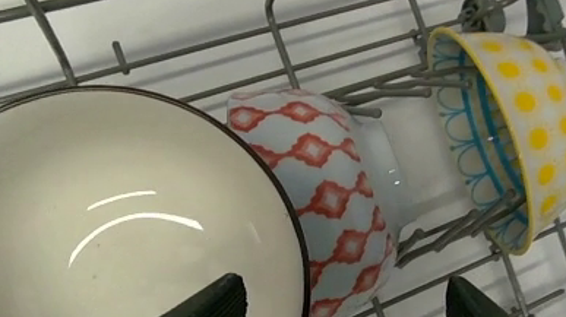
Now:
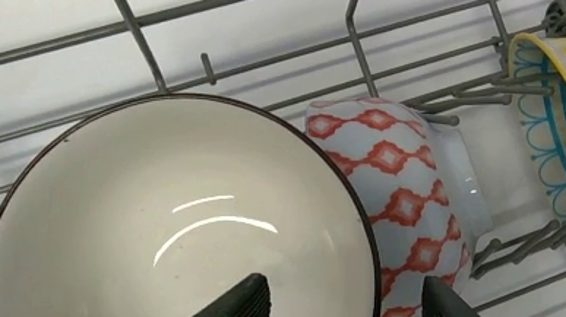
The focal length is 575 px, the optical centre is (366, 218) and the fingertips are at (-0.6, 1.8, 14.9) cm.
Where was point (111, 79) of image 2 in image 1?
[12, 67]
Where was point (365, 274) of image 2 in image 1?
[294, 267]
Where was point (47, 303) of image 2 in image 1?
out of view
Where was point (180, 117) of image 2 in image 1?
[93, 111]
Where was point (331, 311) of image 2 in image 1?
[259, 306]
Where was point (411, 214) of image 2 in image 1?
[337, 206]
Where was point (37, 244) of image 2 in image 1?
out of view
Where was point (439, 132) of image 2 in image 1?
[362, 124]
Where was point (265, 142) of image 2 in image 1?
[186, 136]
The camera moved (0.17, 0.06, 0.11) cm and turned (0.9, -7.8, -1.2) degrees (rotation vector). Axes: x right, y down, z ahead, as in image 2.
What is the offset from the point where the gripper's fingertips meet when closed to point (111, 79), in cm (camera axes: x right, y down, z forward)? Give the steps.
Match in image 1: (12, 67)
Lens distortion: small
With the camera's turn undone = (12, 67) rotated by (-0.9, 7.8, 1.2) degrees = (116, 81)
Disparity in x = 116 - 111 = 5 px, too small to triangulate
Depth ≈ 33.3 cm
Right of the camera = (x - centre x) · depth / focal length = (111 - 366) · 33.3 / 575 = -14.8 cm
Down from the camera = (y - centre y) · depth / focal length = (79 - 218) · 33.3 / 575 = -8.0 cm
From the fingertips = (right, down, depth) - fingertips = (-14.8, -8.0, 33.3) - (-0.6, 1.8, 14.9) = (-14.2, -9.8, 18.4) cm
Is that point where the fingertips would close? no
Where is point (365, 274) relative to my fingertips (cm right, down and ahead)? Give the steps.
Match in image 1: (294, 267)
Lens distortion: small
With the camera's turn undone = (294, 267) rotated by (-0.9, 7.8, 1.2) degrees = (372, 275)
Disparity in x = 372 - 365 = 7 px, too small to triangulate
Depth ≈ 16.5 cm
Right of the camera = (x - centre x) · depth / focal length = (365 - 366) · 16.5 / 575 = 0.0 cm
Down from the camera = (y - centre y) · depth / focal length = (274 - 218) · 16.5 / 575 = 1.6 cm
From the fingertips = (right, down, depth) - fingertips = (0.0, 1.6, 16.5) - (-0.6, 1.8, 14.9) = (0.6, -0.2, 1.6) cm
Is that point where the fingertips would close? maybe
